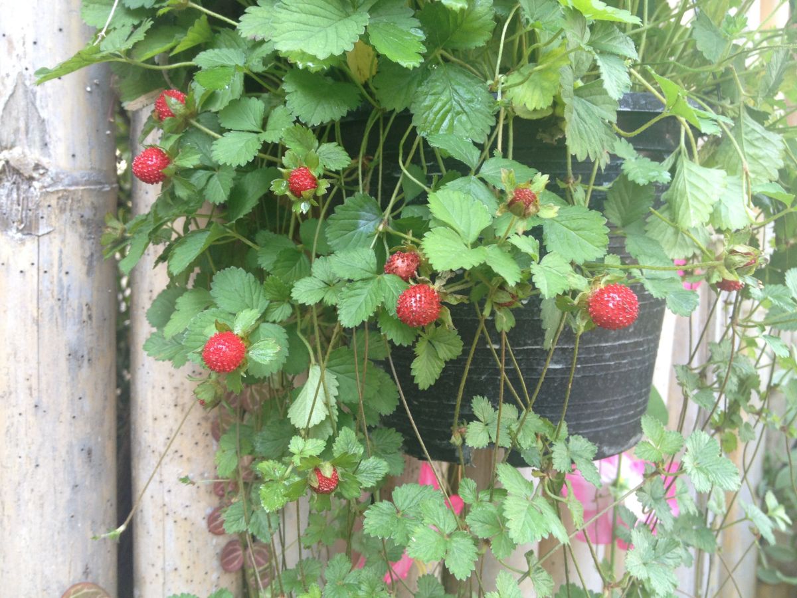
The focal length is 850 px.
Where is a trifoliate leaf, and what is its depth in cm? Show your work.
Pixel: (588, 118)
Edges: (570, 68), (598, 163)
Apparent size = sqrt((598 - 570)**2 + (163 - 68)**2) = 99 px
Physical size ~ 3.4 cm
Distance = focal length * physical size / apparent size = 850 * 3.4 / 99 = 29.2 cm
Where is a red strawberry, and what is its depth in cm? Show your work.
Pixel: (614, 307)
Edges: (589, 307), (638, 306)
Apparent size = sqrt((638 - 589)**2 + (307 - 306)**2) = 49 px
Physical size ~ 1.6 cm
Distance = focal length * physical size / apparent size = 850 * 1.6 / 49 = 27.8 cm
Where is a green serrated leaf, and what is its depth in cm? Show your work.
Pixel: (453, 103)
Edges: (417, 91), (493, 119)
Apparent size = sqrt((493 - 417)**2 + (119 - 91)**2) = 81 px
Physical size ~ 2.9 cm
Distance = focal length * physical size / apparent size = 850 * 2.9 / 81 = 30.4 cm
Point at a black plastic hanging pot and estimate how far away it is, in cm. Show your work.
Pixel: (598, 348)
Edges: (458, 460), (659, 103)
Apparent size = sqrt((659 - 458)**2 + (460 - 103)**2) = 410 px
Physical size ~ 16.6 cm
Distance = focal length * physical size / apparent size = 850 * 16.6 / 410 = 34.4 cm
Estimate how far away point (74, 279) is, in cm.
39.7
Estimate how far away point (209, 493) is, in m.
0.424
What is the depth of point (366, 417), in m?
0.334
